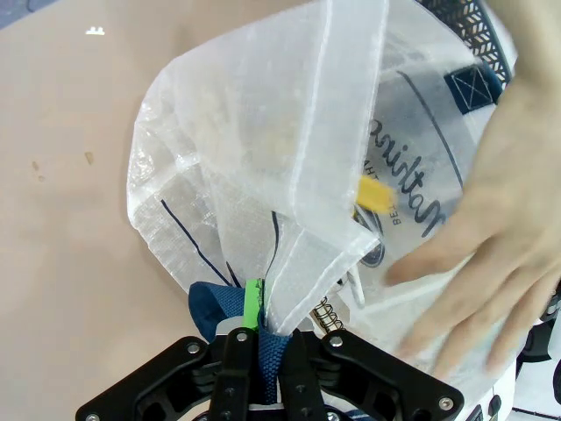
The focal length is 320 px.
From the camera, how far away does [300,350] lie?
0.333 feet

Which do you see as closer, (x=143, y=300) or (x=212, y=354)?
(x=212, y=354)

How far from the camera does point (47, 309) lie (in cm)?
24.4

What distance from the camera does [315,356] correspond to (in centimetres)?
10.5

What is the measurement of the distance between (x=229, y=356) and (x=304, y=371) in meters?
0.024

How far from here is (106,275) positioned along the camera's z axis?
0.274 metres

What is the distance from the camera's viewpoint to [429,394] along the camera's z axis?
0.257 feet

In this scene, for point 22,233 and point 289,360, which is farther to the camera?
point 22,233

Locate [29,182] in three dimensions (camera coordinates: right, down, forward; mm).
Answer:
(-248, -42, 232)

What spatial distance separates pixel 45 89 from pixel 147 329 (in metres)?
0.271

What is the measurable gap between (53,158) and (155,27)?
0.175m

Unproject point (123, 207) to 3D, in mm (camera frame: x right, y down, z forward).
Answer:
(-159, -19, 279)

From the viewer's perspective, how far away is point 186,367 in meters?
0.093

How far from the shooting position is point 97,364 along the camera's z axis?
26.7cm

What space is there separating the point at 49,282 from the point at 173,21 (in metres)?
0.304

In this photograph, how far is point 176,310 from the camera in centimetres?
30.7

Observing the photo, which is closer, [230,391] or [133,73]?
[230,391]

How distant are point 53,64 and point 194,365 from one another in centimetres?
32.6

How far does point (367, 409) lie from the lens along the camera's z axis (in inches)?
3.74

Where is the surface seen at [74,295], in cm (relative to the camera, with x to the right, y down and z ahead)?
(-20.9, 6.7, 25.8)
